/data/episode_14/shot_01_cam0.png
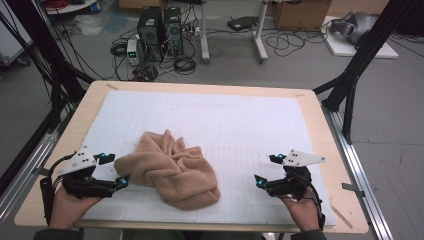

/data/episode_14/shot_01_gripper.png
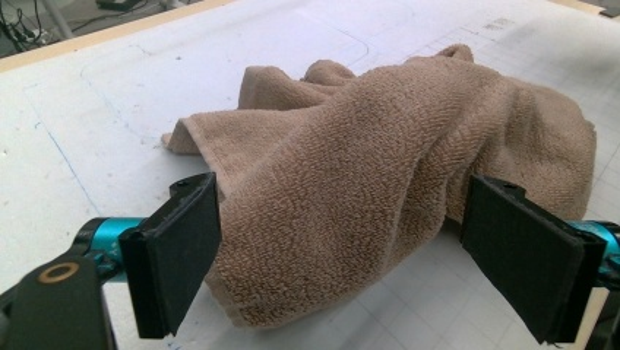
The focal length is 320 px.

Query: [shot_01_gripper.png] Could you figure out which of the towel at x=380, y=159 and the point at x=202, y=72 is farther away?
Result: The point at x=202, y=72
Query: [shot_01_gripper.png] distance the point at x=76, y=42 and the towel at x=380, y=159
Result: 42 cm
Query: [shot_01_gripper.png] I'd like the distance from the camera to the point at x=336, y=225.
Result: 15 cm
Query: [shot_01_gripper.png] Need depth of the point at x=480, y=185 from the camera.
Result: 9 cm
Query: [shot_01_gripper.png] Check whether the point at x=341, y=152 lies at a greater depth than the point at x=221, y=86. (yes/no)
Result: No
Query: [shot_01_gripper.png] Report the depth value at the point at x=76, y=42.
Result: 38 cm
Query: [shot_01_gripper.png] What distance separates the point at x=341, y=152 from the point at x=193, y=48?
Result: 31 cm
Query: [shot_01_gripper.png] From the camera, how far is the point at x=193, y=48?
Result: 37 cm
